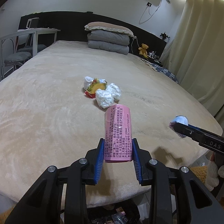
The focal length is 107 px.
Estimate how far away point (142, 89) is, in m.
0.480
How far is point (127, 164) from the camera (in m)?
0.204
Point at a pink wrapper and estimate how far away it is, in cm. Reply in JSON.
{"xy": [118, 133], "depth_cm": 10.4}
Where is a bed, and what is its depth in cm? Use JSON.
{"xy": [41, 112], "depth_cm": 20.9}
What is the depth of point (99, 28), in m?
1.038
